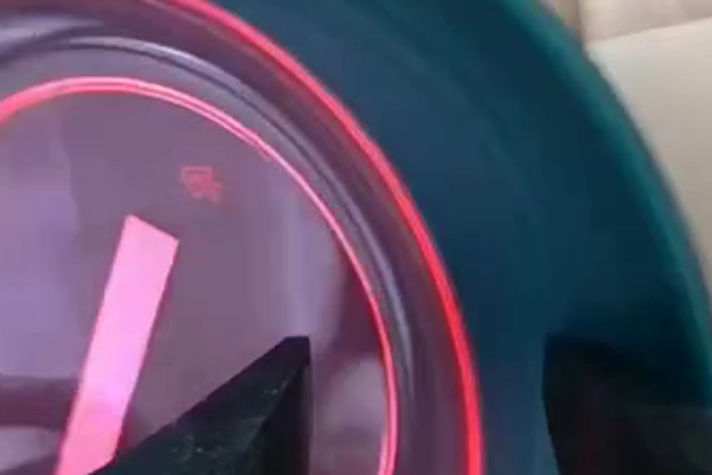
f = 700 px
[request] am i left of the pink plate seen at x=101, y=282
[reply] no
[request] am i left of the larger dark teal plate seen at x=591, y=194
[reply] yes
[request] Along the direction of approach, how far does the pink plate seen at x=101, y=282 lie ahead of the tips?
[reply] around 0.030 m
